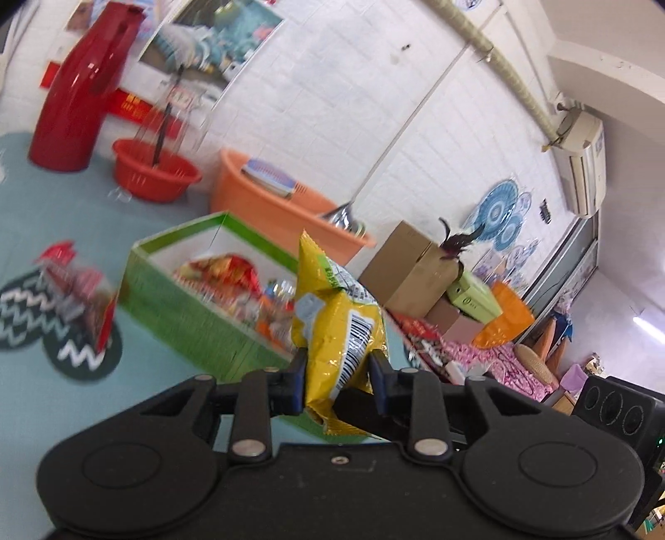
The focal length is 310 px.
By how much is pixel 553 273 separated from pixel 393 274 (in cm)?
189.6

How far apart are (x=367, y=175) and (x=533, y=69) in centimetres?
81.9

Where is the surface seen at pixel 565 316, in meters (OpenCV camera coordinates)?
(2.248, 0.314, 2.481)

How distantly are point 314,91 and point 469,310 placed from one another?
906 mm

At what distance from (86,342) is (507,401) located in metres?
0.285

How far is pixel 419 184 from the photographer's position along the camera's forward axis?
2.965 ft

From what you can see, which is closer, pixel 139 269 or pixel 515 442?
pixel 515 442

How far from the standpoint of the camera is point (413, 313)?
3.400 ft

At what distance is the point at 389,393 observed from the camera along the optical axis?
0.334 ft

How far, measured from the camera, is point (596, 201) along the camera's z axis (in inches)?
52.13

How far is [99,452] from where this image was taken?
0.046 m

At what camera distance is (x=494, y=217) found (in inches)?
47.49

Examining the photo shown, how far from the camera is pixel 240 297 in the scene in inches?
12.89

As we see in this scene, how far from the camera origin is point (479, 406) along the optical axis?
7.7 centimetres

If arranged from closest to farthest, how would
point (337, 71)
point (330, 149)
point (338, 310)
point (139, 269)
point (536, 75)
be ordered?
point (338, 310) → point (139, 269) → point (337, 71) → point (330, 149) → point (536, 75)

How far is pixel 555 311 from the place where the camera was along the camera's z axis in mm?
2528

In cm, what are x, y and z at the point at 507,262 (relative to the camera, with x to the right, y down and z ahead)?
(91.5, -12.4, 151.9)

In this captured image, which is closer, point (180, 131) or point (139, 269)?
point (139, 269)

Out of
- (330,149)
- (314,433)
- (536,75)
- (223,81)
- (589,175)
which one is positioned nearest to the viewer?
(314,433)

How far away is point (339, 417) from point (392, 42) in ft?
2.591

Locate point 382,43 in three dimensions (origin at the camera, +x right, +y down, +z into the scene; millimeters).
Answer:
(99, -571, 564)

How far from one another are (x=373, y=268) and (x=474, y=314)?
1.486 feet

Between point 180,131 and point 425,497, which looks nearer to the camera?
point 425,497
